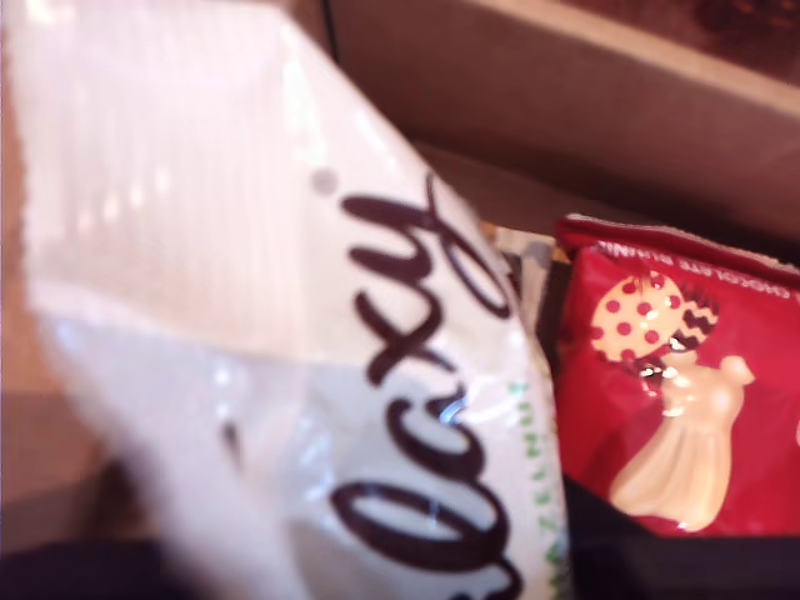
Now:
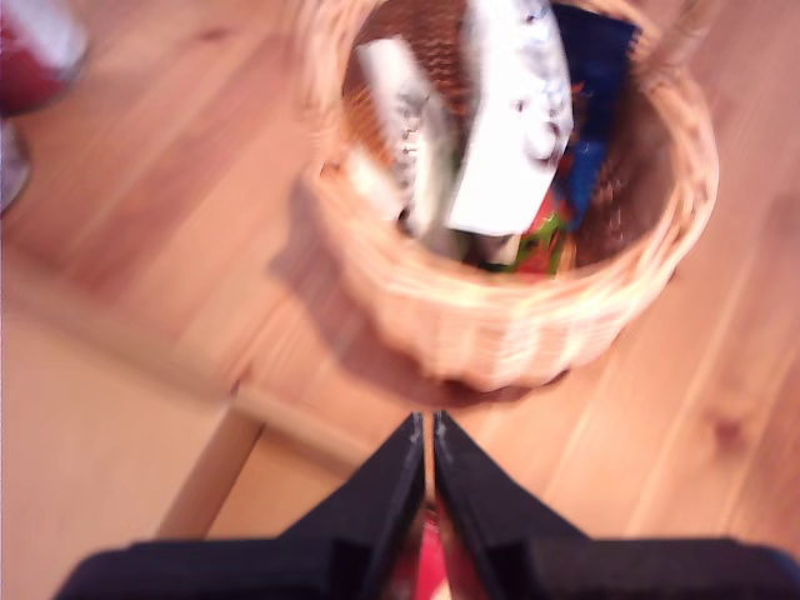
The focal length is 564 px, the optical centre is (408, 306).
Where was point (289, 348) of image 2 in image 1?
out of view
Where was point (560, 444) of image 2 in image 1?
out of view
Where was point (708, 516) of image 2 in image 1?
out of view
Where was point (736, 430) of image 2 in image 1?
out of view
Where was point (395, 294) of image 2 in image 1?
out of view
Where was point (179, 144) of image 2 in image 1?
out of view
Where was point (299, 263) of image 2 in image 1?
out of view
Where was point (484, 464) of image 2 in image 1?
on the gripper
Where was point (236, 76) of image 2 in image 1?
out of view
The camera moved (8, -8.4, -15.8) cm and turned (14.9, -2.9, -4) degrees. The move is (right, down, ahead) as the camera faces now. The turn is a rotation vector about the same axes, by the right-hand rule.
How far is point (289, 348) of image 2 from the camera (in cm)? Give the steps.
Same point in image 1: out of view, so can't triangulate
Depth by eye: about 34.5 cm
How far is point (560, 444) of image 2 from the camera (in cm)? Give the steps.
Same point in image 1: out of view, so can't triangulate
Depth by eye: about 32.6 cm
